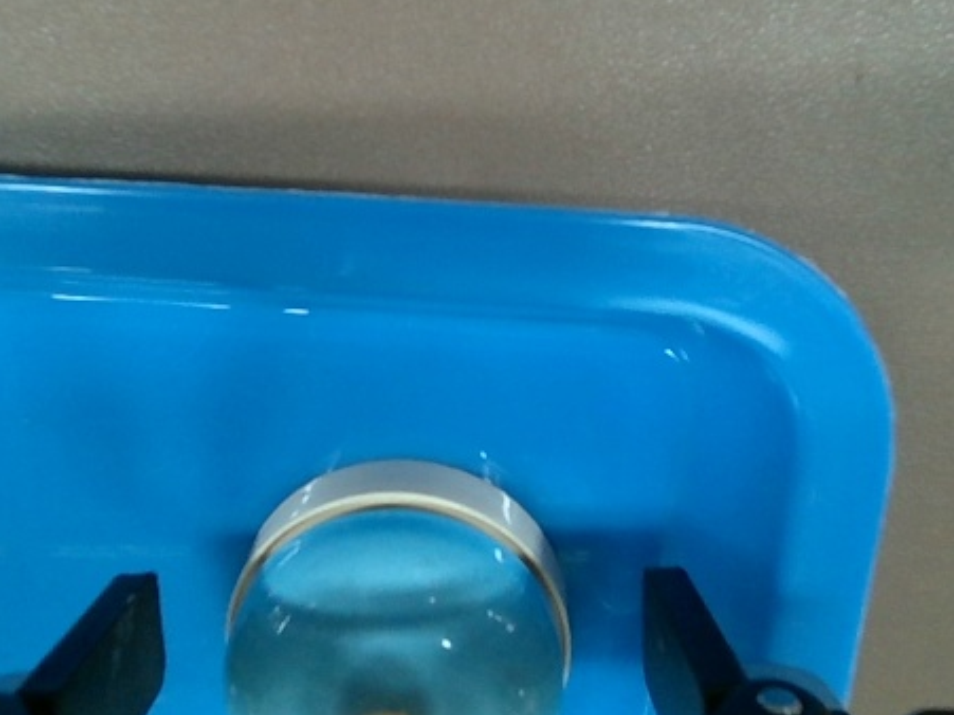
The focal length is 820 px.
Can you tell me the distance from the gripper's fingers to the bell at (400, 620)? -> roughly 1.5in
